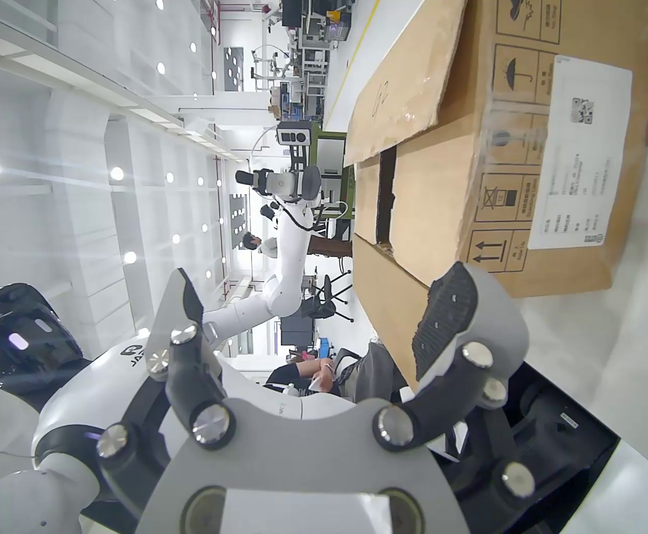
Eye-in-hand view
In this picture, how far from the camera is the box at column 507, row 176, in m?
0.154 metres or so.
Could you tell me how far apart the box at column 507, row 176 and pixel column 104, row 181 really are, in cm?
That's roughly 571.1 centimetres.
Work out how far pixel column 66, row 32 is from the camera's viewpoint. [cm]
I'd say 273.4 centimetres.
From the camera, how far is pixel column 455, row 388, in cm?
Pixel column 455, row 388 sits about 6.5 centimetres away.
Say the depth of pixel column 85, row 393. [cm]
34.9 centimetres from the camera.
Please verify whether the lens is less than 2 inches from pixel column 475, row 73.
no
